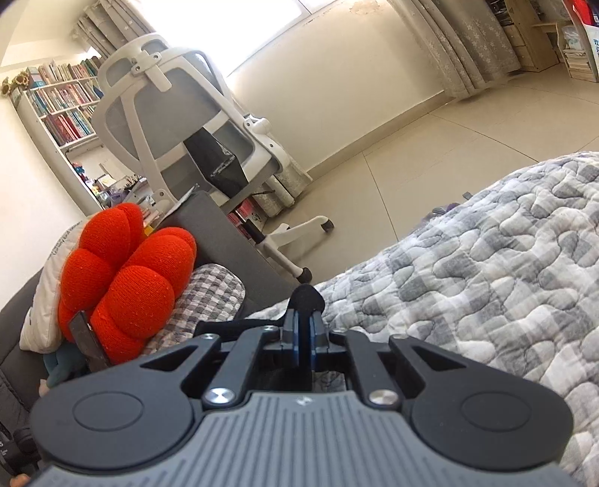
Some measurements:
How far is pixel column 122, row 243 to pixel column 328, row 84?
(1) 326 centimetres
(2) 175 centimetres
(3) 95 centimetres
2

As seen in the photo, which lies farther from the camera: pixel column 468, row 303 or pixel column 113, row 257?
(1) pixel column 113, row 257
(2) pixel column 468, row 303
1

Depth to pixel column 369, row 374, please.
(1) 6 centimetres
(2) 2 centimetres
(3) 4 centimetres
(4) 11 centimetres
1

